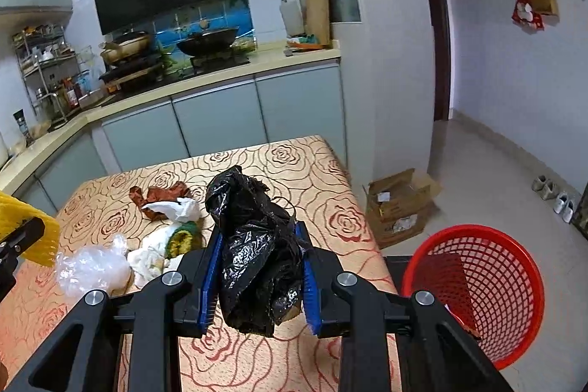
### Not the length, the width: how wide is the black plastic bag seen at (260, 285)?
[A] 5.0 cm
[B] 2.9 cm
B

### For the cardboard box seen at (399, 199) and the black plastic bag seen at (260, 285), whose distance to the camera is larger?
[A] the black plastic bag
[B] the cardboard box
B

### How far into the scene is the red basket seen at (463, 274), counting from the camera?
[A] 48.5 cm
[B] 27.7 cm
B

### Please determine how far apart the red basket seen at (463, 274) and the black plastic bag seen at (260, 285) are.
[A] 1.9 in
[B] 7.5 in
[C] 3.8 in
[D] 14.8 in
D

